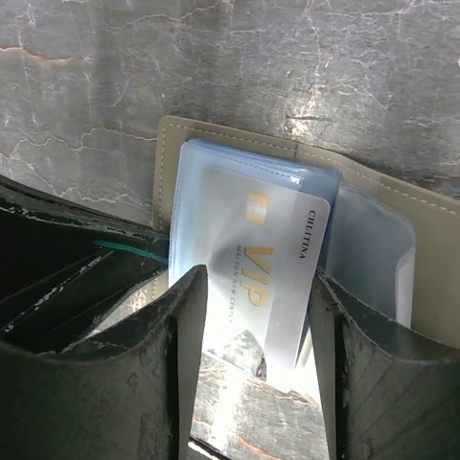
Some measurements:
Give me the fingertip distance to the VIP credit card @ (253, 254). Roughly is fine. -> Something like 1 centimeter.
